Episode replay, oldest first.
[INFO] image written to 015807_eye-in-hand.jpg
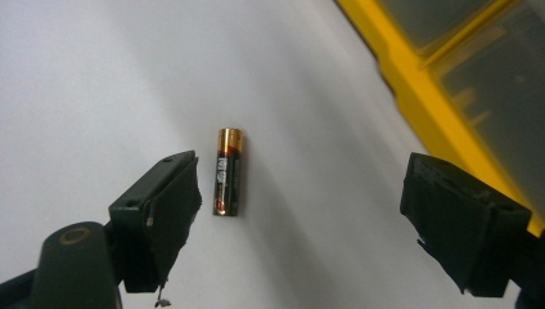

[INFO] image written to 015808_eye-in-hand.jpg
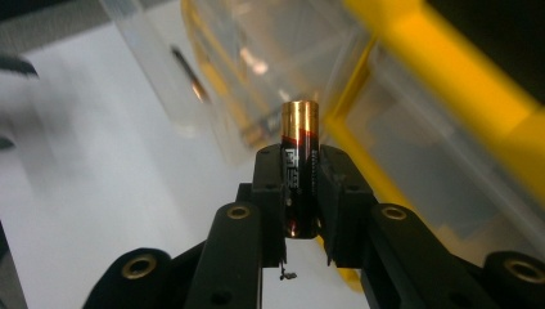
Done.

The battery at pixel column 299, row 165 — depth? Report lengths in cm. 8.7 centimeters
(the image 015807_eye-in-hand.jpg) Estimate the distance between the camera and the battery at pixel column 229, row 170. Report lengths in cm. 15.4 centimeters
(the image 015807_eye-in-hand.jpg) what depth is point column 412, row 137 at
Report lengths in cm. 18.0 centimeters
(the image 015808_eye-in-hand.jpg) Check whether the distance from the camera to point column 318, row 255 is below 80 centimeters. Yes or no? yes
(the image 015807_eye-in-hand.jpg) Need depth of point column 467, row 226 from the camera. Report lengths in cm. 6.8 centimeters
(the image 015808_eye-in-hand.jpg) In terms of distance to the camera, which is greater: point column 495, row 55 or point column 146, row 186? point column 146, row 186
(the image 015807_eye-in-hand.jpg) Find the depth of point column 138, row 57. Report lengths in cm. 17.6 centimeters
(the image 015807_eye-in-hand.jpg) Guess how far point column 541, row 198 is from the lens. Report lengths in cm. 13.8 centimeters
